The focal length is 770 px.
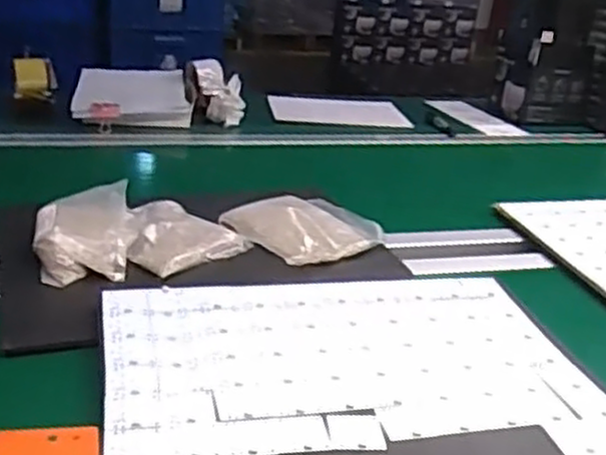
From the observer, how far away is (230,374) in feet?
2.396

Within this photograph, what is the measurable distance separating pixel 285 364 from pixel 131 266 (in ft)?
0.841

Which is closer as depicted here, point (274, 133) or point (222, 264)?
point (222, 264)

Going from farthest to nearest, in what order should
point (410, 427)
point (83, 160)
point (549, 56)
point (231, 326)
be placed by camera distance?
point (549, 56)
point (83, 160)
point (231, 326)
point (410, 427)

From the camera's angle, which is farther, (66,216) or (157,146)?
(157,146)

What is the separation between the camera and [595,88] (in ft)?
5.333

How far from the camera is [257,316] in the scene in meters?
0.819

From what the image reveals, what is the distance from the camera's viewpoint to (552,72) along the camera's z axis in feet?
5.370

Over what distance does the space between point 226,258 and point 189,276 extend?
0.069 m

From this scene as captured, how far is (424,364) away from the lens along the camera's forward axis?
77.5 cm

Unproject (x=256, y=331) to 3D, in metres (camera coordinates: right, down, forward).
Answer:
(-0.048, 0.107, 0.795)

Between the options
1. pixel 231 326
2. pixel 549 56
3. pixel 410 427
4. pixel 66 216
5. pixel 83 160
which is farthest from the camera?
pixel 549 56

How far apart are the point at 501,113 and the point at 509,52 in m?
0.135

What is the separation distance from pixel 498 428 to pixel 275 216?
44.1 cm

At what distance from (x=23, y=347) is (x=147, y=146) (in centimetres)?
74.4

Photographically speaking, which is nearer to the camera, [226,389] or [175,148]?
[226,389]

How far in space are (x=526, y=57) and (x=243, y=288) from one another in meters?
1.055

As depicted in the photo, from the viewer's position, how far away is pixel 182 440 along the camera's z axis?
642 mm

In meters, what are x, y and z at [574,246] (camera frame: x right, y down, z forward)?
(0.378, 0.026, 1.072)

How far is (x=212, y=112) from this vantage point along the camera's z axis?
1490 mm

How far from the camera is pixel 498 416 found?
0.710m

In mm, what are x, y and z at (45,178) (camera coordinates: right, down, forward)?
(-475, -90, 1418)

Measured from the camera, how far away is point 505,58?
5.672 ft
